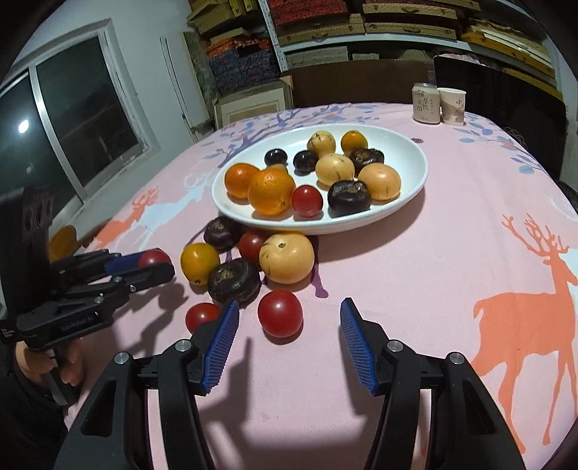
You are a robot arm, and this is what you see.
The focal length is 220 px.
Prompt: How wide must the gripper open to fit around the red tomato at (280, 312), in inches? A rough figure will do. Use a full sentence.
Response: To fit around the red tomato at (280, 312), the fingers should spread 1 inch.

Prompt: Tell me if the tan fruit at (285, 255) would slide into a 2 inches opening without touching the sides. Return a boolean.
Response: True

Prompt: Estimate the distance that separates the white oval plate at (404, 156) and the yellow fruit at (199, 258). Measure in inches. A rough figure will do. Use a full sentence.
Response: The distance separating the white oval plate at (404, 156) and the yellow fruit at (199, 258) is roughly 10 inches.

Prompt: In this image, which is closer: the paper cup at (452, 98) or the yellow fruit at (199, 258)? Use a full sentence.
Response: Of the paper cup at (452, 98) and the yellow fruit at (199, 258), the shallower in depth is the yellow fruit.

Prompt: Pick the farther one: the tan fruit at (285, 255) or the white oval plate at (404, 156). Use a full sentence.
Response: Comparing the tan fruit at (285, 255) with the white oval plate at (404, 156), the object at greater depth is the white oval plate.

